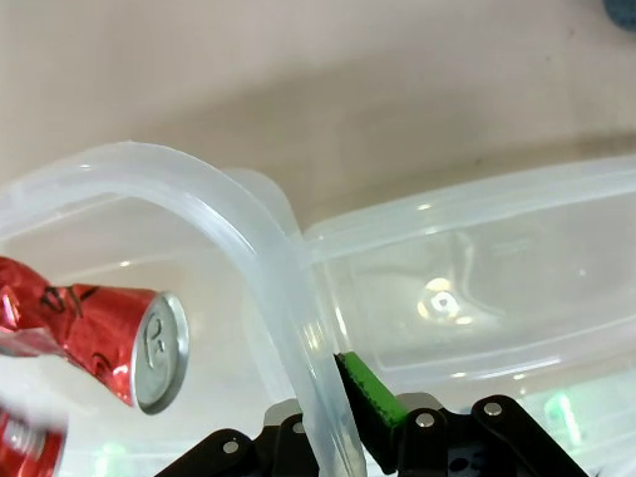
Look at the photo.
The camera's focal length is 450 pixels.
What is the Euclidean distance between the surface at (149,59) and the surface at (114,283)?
My estimate is 7.1 inches.
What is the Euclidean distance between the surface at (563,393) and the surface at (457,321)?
My estimate is 5.5 inches.
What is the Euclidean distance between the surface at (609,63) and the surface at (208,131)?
My estimate is 10.6 inches.
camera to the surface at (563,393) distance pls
Looks like 13.9 inches.
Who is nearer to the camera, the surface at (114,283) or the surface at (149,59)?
The surface at (149,59) is nearer the lens.
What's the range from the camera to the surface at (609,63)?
The surface at (609,63) sits about 9.5 inches away.
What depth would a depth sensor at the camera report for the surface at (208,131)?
I'd say 11.5 inches.
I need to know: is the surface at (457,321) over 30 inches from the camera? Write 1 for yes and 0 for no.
0
